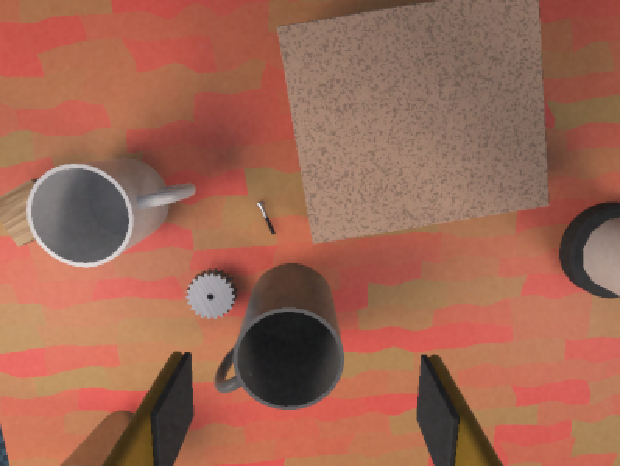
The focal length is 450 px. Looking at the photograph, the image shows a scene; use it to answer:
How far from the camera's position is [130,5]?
38.2 cm

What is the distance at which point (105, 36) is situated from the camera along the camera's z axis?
1.268 ft

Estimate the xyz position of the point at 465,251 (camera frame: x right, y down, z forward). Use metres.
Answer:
(0.150, 0.018, 0.432)

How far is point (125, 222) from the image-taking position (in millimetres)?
416

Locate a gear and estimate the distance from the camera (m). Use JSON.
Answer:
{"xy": [212, 293], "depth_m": 0.418}

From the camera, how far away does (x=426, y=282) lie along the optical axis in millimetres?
438

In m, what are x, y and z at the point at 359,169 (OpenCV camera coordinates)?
(0.037, -0.047, 0.334)

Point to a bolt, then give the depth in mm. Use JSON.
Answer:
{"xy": [265, 215], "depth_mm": 416}

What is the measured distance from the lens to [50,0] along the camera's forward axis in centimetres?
38.0

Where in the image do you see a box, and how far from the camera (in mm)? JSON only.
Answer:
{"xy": [419, 112], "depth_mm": 327}

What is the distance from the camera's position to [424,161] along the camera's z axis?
0.334 m

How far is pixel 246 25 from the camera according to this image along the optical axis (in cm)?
38.7

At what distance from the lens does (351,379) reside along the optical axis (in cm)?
45.8

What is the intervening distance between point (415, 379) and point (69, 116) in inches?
16.22

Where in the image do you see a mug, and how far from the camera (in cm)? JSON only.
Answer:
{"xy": [285, 342], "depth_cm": 44.0}
